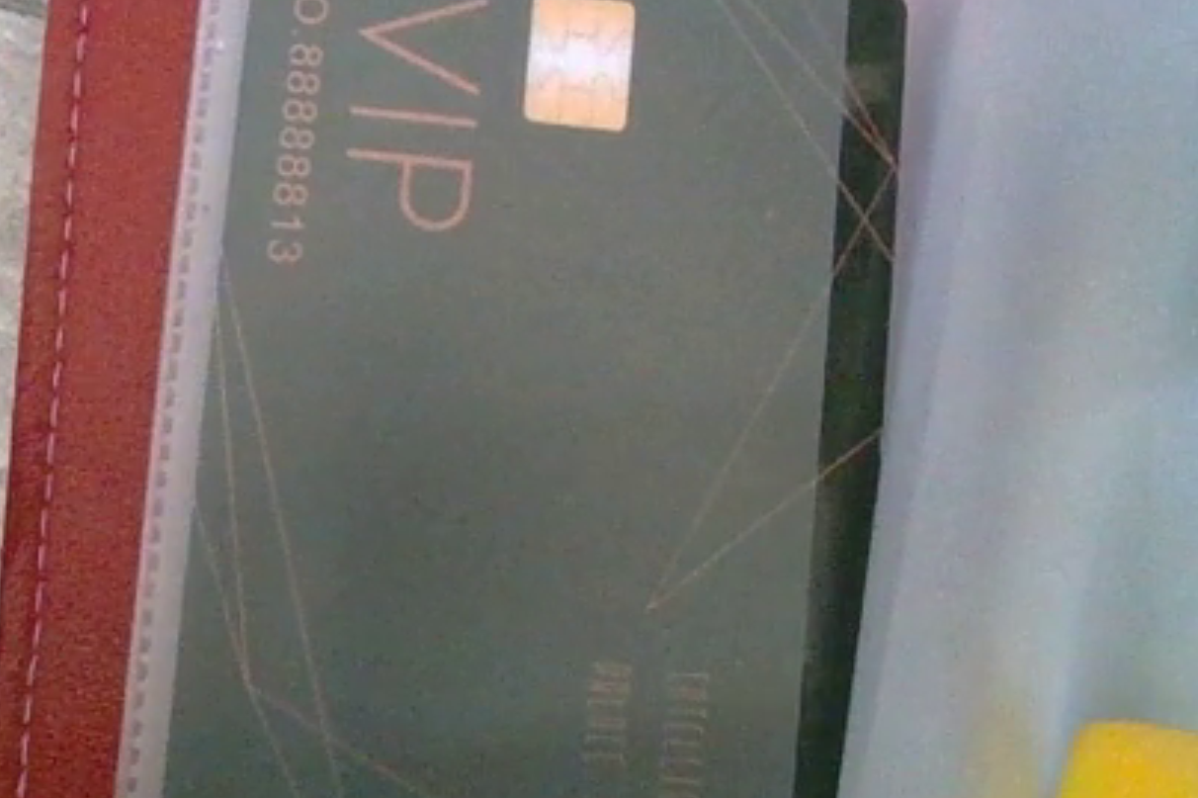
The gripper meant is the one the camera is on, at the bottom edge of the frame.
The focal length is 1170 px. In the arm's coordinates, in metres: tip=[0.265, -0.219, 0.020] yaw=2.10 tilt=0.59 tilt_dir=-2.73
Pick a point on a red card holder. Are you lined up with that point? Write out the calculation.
Red card holder: at (78, 529)
Going straight down, the gripper lands at: (472, 780)
Gap right in the picture: about -0.033 m
Gap up in the picture: about 0.021 m
Picture right, in the arm's axes = (cos(yaw), sin(yaw)) = (cos(2.10), sin(2.10)) = (-0.505, 0.863)
Picture up, in the arm's axes = (-sin(yaw), cos(yaw)) = (-0.863, -0.505)
Move = gap right * picture right + gap up * picture up = -0.033 * (-0.505, 0.863) + 0.021 * (-0.863, -0.505) = (-0.001, -0.039) m
Goal = tip + move = (0.265, -0.219) + (-0.001, -0.039) = (0.264, -0.258) m
Length of the move = sqrt((-0.001)^2 + (-0.039)^2) = 0.039 m
Lined up (within 0.02 m)? 0.039 >= 0.02, so no
